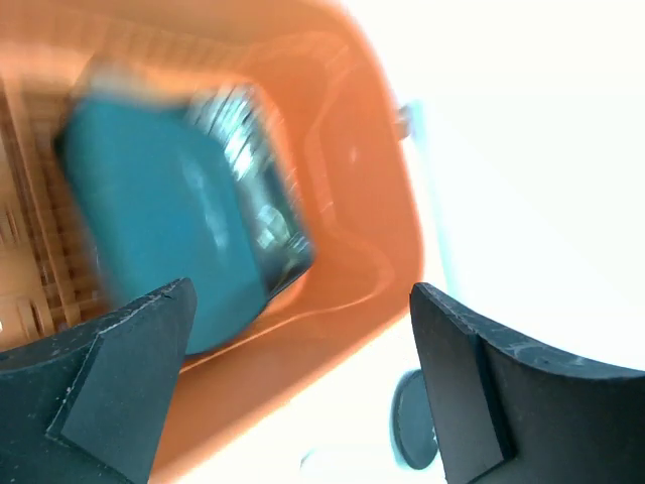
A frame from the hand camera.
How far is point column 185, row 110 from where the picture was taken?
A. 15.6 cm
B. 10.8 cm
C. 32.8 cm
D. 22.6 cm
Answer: C
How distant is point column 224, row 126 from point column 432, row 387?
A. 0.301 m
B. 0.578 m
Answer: A
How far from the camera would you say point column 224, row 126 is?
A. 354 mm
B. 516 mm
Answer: A
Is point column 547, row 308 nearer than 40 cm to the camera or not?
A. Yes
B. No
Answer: B
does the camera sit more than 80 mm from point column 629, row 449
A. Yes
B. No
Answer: B
